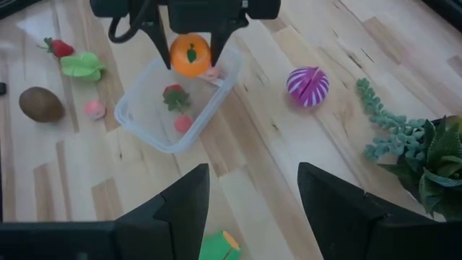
With the strawberry at x=183, y=122 as the reference, is the purple striped ball at x=307, y=80 to its left or right in the image?
Right.
Does 48 centimeters of forward motion overshoot the strawberry at x=183, y=122, in terms of where the gripper's fingertips end up? (yes/no)
Yes.
As seen in this image, should the gripper go down or up to line up with the purple striped ball at x=307, y=80?
Up.
in the photo, does the purple striped ball at x=307, y=80 have to go down or up to get to the strawberry at x=183, y=122?
Down.
